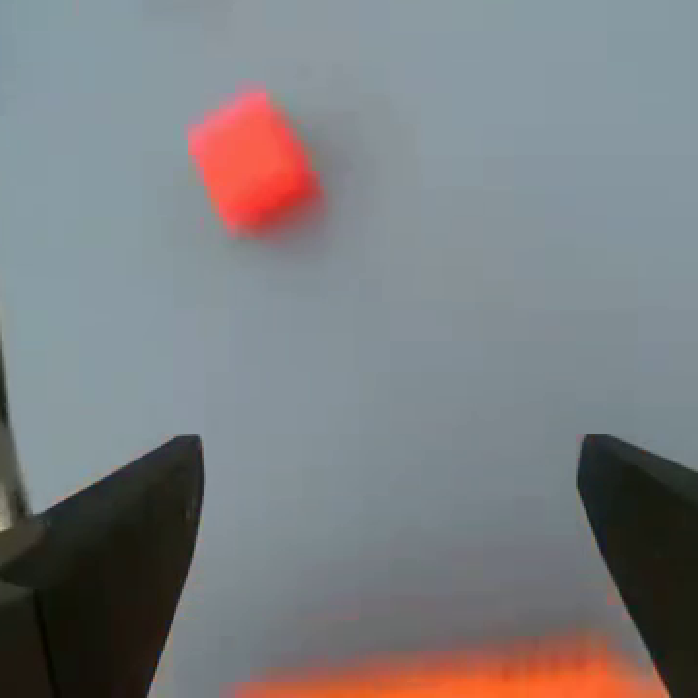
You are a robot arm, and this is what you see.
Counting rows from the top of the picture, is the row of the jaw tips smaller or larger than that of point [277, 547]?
smaller
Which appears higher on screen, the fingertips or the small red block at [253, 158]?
the small red block at [253, 158]
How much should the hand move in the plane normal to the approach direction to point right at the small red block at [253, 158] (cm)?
left by 3.6 cm / up by 4.3 cm
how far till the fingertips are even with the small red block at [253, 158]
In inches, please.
roughly 4.5 in
